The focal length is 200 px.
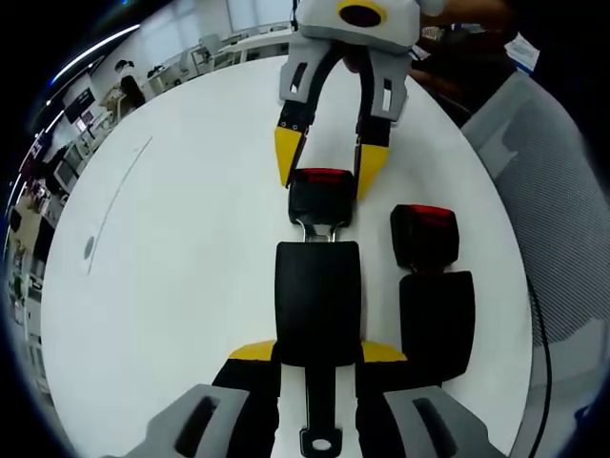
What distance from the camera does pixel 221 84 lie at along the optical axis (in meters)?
0.316

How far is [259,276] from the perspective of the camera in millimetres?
146

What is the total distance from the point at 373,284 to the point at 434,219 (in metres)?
0.066

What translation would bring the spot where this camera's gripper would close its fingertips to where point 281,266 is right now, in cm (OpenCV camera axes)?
(-2.3, -4.5, 0.8)

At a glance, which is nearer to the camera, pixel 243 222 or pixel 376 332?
pixel 376 332

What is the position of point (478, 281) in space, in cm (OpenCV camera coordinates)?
(15.3, 3.4, 13.8)

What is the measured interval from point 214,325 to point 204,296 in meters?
0.025

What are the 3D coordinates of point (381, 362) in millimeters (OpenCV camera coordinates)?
(32, 55, 80)

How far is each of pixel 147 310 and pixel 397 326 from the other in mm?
215

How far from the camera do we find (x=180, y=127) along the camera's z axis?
0.246 meters

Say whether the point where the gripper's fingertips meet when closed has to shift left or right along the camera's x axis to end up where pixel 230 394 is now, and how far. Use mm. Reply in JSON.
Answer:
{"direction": "left", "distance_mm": 35}

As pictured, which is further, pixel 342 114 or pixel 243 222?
pixel 342 114

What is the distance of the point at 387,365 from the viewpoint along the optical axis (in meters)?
0.076

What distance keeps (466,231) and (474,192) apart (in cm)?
6.6

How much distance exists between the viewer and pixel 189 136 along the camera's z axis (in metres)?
0.228

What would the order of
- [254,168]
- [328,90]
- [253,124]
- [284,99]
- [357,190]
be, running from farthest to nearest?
[328,90]
[253,124]
[254,168]
[357,190]
[284,99]

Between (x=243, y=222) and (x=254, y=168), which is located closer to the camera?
(x=243, y=222)

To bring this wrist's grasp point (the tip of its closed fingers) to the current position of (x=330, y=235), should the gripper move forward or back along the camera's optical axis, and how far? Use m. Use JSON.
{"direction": "forward", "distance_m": 0.038}

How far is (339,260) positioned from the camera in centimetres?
12.2

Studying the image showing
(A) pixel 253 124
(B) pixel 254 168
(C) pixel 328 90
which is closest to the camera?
(B) pixel 254 168

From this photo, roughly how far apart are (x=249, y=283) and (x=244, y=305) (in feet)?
0.056

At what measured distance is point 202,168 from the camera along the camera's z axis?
19.6 centimetres

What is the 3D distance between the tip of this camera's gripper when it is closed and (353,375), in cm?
4.0

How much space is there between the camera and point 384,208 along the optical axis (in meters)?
0.167

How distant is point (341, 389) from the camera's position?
0.369ft

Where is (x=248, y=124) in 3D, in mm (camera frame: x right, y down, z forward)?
(-86, -159, 225)

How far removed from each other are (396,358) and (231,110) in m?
0.358
